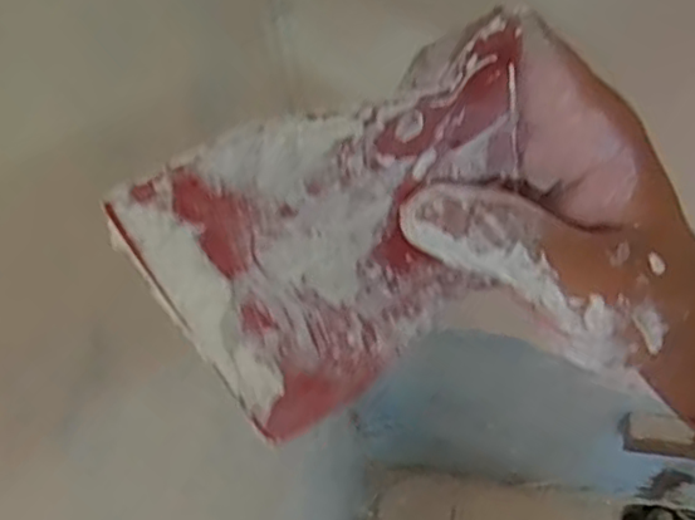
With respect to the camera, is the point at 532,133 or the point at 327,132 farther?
the point at 532,133

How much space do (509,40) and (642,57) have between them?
747mm

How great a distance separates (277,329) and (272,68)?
556 millimetres

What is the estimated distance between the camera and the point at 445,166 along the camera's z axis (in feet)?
0.682

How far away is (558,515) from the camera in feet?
4.873

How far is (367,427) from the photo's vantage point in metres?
1.465

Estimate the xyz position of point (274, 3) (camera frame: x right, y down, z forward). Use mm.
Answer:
(-65, -230, 697)

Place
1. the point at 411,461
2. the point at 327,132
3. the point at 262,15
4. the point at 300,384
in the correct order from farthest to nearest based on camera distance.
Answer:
1. the point at 411,461
2. the point at 262,15
3. the point at 300,384
4. the point at 327,132

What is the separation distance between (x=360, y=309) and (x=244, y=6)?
50.6cm

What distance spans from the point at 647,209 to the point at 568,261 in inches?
1.17

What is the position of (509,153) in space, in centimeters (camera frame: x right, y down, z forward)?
(4.6, -3.0, 22.0)

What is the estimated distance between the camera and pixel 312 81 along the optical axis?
2.557 feet

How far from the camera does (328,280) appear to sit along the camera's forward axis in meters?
0.214

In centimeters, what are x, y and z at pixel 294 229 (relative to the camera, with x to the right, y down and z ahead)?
(-1.3, -0.8, 19.3)

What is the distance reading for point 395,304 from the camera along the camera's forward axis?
0.783 ft

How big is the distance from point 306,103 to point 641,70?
1.305ft

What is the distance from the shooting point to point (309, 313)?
0.219m

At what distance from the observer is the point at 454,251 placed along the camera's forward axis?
0.211 metres

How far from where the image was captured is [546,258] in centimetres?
21.1

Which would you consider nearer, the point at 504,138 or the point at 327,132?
the point at 327,132

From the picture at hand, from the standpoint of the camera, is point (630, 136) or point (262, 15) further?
point (262, 15)

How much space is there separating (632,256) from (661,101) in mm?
815

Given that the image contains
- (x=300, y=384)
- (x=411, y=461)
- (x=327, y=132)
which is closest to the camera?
(x=327, y=132)
